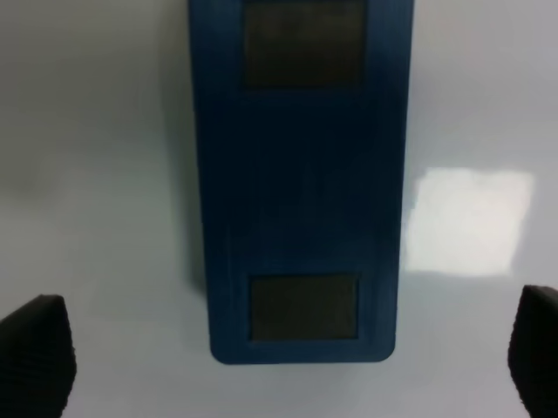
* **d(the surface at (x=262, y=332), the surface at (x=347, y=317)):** 2.4 centimetres.
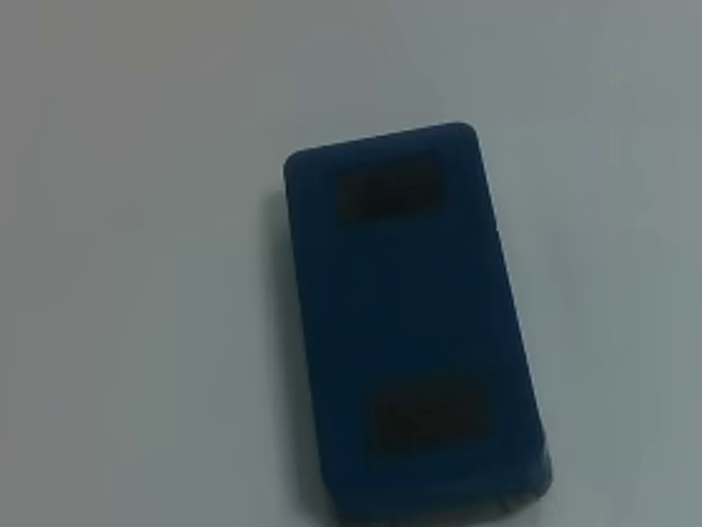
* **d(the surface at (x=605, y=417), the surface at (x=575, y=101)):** 12.0 centimetres.
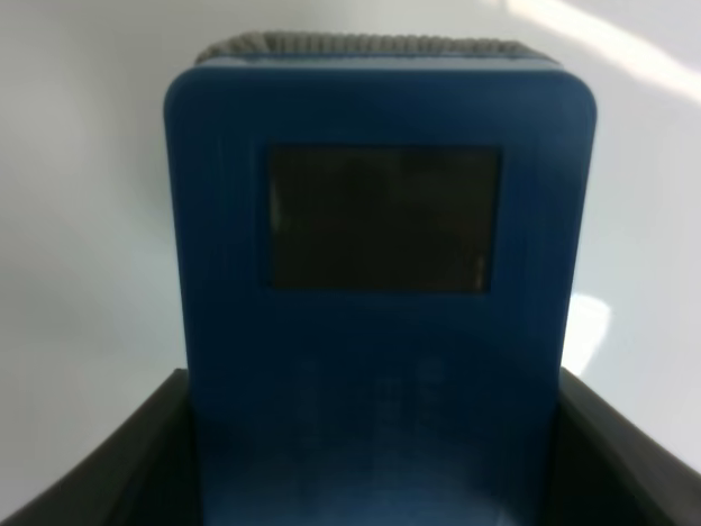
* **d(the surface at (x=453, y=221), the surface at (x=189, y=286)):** 3.7 centimetres.
